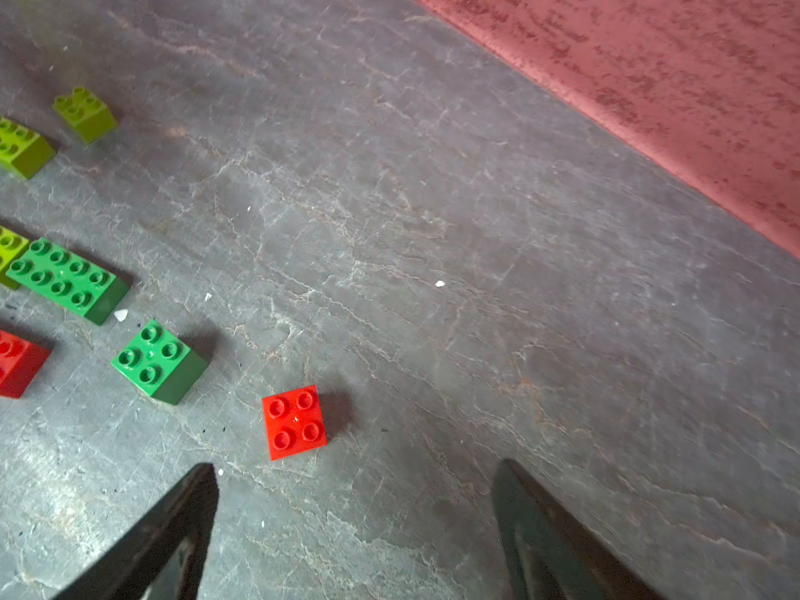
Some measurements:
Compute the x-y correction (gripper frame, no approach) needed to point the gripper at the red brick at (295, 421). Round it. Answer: The sideways and vertical offset from the gripper's axis to the red brick at (295, 421) is 0.03 metres left and 0.06 metres down.
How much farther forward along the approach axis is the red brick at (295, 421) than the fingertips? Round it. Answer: Measured along the approach axis, the fingertips are short of the red brick at (295, 421) by 0.08 metres.
